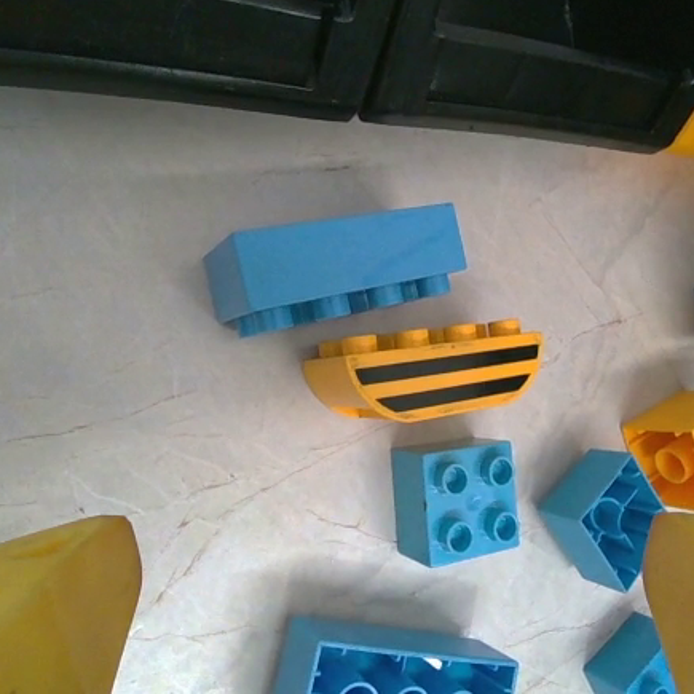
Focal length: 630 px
Q1. Find the distance between the blue brick at (455, 503) and the camera. (in cm)
A1. 17.9 cm.

Q2. Find the distance between the blue square lego at (629, 666) and the camera. (in cm)
A2. 21.0 cm.

Q3. Find the distance between the long blue lego at (278, 278) and the camera. (in cm)
A3. 14.8 cm.

